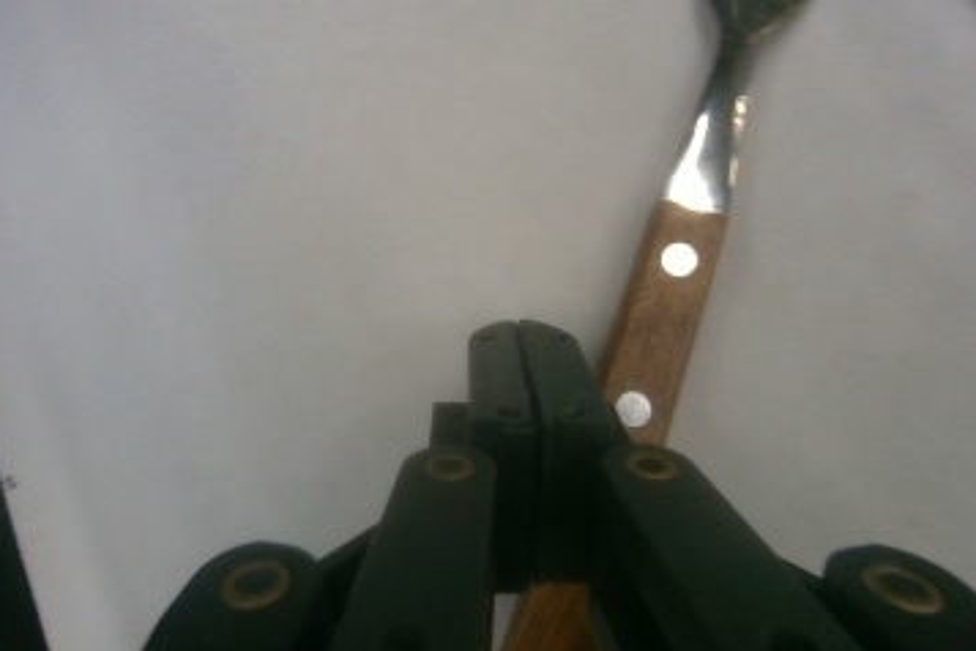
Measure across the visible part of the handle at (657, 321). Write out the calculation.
Real size ≈ 1.4 cm
Edges: (620, 311), (696, 333)
Size in the image = √((696 - 620)² + (333 - 311)²) = 79 px
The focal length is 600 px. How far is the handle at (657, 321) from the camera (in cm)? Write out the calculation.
Depth = focal length × real size / size in the image = 600 × 1.4 / 79 = 10.6 cm
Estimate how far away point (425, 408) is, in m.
0.12
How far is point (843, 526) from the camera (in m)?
0.10
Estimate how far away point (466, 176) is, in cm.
12.4
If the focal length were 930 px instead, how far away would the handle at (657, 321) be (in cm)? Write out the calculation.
Depth = focal length × real size / size in the image = 930 × 1.4 / 79 = 16.5 cm
